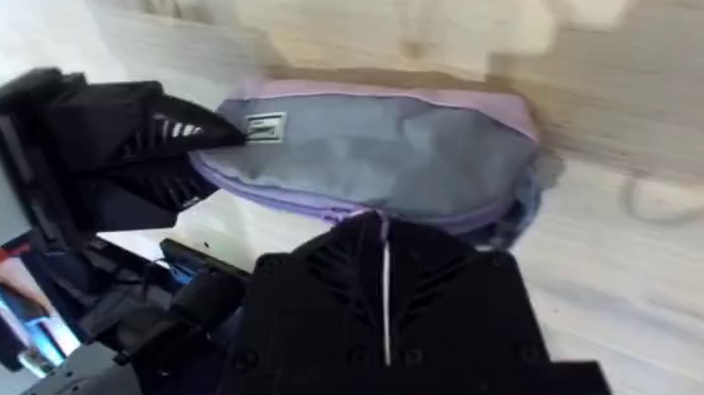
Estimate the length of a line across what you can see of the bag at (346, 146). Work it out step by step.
Actual size ≈ 17.7 cm
Endpoints: (243, 131), (532, 174)
Size in the image = √((532 - 243)² + (174 - 131)²) = 292 px
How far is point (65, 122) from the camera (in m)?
0.26
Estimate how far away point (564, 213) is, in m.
0.29
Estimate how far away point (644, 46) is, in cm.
22.0
